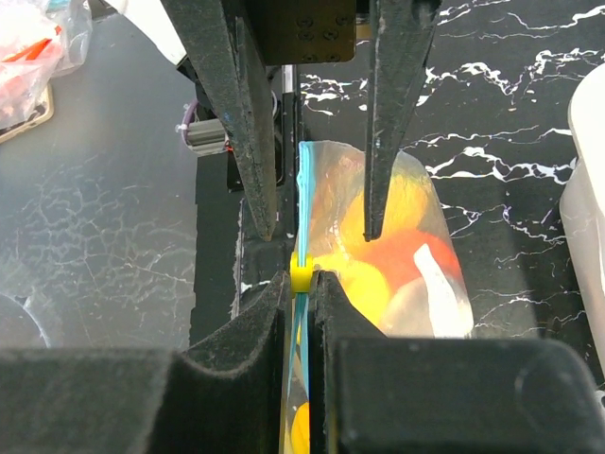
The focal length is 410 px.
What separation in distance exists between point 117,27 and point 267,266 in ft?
1.578

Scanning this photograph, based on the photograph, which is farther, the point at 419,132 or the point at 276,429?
the point at 419,132

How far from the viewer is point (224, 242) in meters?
0.468

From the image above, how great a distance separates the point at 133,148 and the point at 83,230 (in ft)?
0.408

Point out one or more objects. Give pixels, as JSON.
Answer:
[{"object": "zipper", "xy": [302, 203]}]

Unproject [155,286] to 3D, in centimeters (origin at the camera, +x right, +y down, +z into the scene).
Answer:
(-16.7, 6.7, 47.6)

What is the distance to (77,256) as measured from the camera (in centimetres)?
52.7

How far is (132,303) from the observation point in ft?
1.571

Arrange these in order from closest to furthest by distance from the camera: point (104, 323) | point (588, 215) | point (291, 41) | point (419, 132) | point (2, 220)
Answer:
point (291, 41), point (588, 215), point (419, 132), point (104, 323), point (2, 220)

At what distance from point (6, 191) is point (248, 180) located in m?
0.612

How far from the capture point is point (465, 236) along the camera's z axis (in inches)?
15.50

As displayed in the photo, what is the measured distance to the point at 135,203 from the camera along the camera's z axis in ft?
1.728

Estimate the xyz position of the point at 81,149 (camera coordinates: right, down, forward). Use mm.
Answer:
(-307, -107, 588)

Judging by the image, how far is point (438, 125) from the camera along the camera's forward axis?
44.1 cm

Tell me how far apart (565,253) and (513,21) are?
278 mm

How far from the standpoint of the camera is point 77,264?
522 millimetres

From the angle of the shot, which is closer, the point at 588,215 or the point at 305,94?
the point at 588,215

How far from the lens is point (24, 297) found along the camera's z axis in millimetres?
531
